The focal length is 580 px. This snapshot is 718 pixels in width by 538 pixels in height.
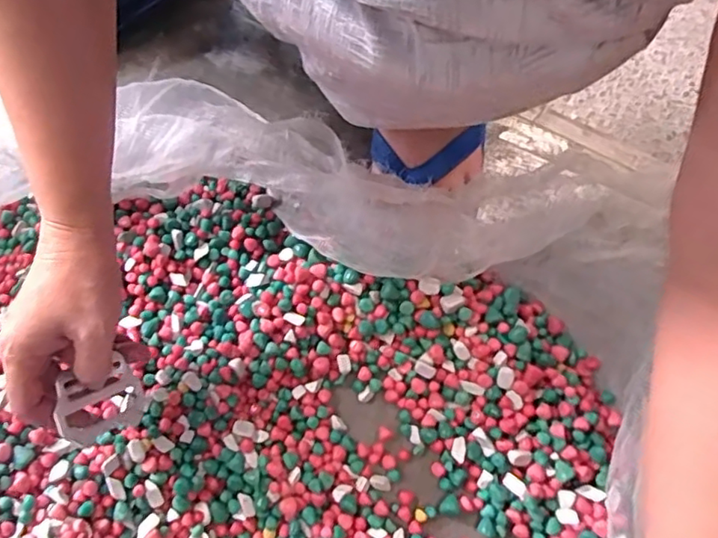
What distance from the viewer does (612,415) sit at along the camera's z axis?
1.494 feet

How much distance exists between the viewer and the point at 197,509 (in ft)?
1.271

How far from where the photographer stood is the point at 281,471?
0.408 m

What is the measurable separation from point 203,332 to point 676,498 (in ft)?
0.991

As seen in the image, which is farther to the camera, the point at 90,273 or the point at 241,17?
the point at 241,17

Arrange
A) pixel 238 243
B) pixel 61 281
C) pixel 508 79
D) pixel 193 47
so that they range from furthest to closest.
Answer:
pixel 193 47
pixel 238 243
pixel 61 281
pixel 508 79

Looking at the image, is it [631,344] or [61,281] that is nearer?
[61,281]

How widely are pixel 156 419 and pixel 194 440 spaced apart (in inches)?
1.20

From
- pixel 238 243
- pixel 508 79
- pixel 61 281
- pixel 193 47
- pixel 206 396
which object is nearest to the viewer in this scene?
pixel 508 79

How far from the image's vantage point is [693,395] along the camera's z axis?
0.289 metres

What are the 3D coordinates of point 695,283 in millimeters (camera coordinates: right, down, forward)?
(144, 6, 280)

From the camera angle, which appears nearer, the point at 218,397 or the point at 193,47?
the point at 218,397

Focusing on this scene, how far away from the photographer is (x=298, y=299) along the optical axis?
44.0 cm

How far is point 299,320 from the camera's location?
1.431 feet

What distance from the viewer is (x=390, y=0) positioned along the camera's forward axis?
0.550 feet

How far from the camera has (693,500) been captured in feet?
0.968

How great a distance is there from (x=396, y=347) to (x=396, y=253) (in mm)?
71

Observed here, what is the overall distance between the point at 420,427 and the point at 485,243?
0.465ft

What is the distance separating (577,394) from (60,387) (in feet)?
1.154

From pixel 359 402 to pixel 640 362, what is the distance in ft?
0.651

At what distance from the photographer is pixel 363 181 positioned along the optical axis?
1.330 ft

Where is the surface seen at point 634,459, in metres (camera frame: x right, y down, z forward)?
(0.183, 0.128, 0.435)

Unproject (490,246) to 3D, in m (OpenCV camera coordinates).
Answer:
(0.088, -0.016, 0.421)
